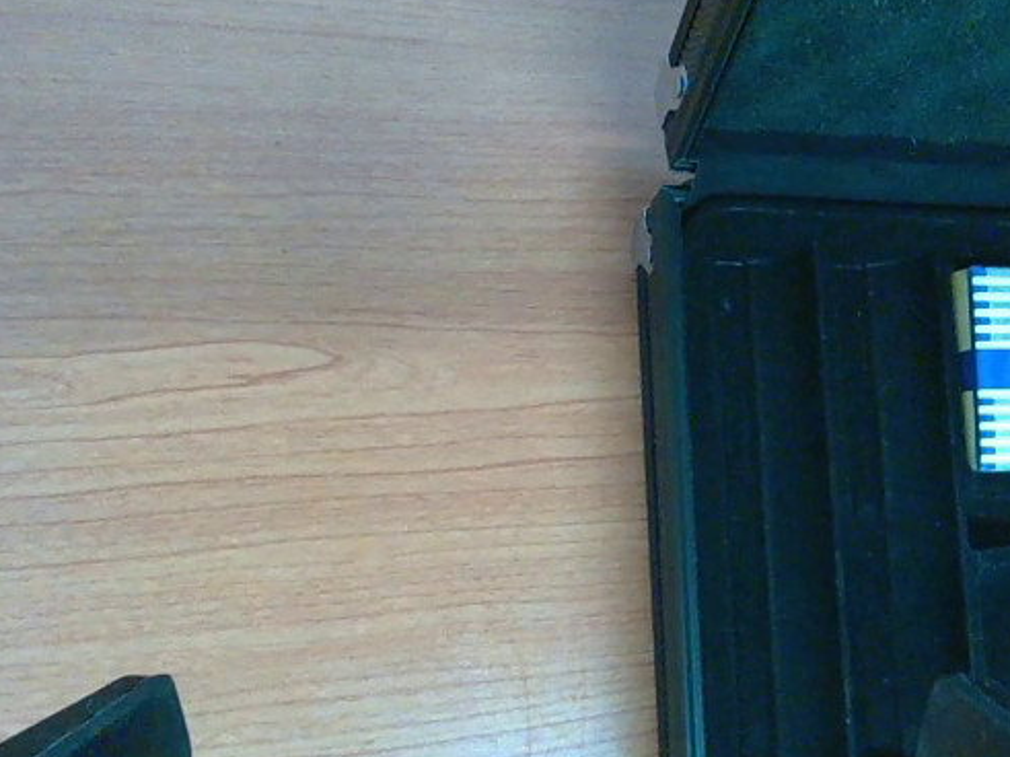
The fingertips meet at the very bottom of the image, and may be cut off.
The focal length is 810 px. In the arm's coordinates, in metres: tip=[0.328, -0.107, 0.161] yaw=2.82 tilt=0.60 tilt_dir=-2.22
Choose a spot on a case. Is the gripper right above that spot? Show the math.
Case: at (910, 112)
Spot straight below the gripper: (446, 612)
Error right in the picture ≈ 0.126 m
Error up in the picture ≈ 0.143 m
Picture right, in the arm's axes = (cos(yaw), sin(yaw)) = (cos(2.82), sin(2.82)) = (-0.949, 0.316)
Picture up, in the arm's axes = (-sin(yaw), cos(yaw)) = (-0.316, -0.949)
Move = error right × picture right + error up × picture up = 0.126 × (-0.949, 0.316) + 0.143 × (-0.316, -0.949) = (-0.165, -0.096) m
New position = tip + move = (0.328, -0.107) + (-0.165, -0.096) = (0.163, -0.203) m
Distance to move = √((-0.165)² + (-0.096)²) = 0.191 m
Lined up (within 0.02 m)? 0.191 ≥ 0.02, so no
